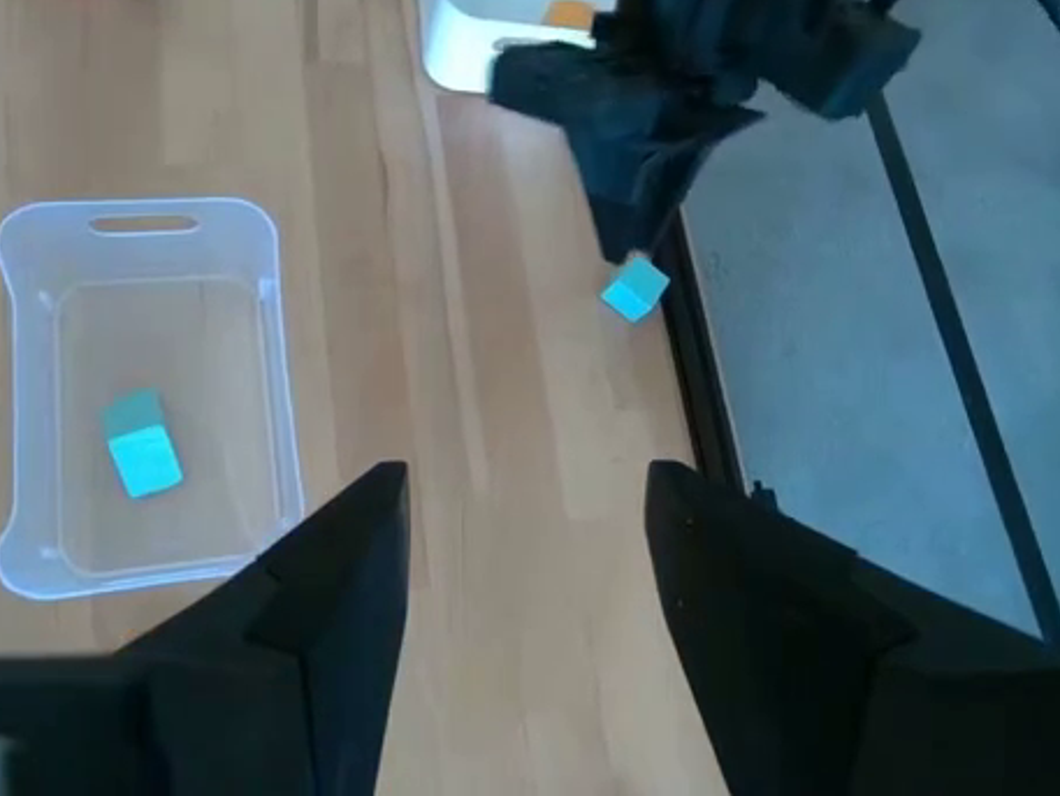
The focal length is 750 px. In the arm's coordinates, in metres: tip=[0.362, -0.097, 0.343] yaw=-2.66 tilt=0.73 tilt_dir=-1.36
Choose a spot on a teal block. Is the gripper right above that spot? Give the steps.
Teal block: at (636, 291)
Spot straight below the gripper: (322, 603)
Error right in the picture ~ 0.205 m
Error up in the picture ~ 0.211 m
Picture right, in the arm's axes = (cos(yaw), sin(yaw)) = (cos(-2.66), sin(-2.66)) = (-0.886, -0.463)
Picture up, in the arm's axes = (-sin(yaw), cos(yaw)) = (0.463, -0.886)
Move = error right * picture right + error up * picture up = 0.205 * (-0.886, -0.463) + 0.211 * (0.463, -0.886) = (-0.084, -0.282) m
New position = tip + move = (0.362, -0.097) + (-0.084, -0.282) = (0.278, -0.379) m
Distance to move = sqrt((-0.084)**2 + (-0.282)**2) = 0.294 m
Lined up (within 0.02 m)? 0.294 >= 0.02, so no
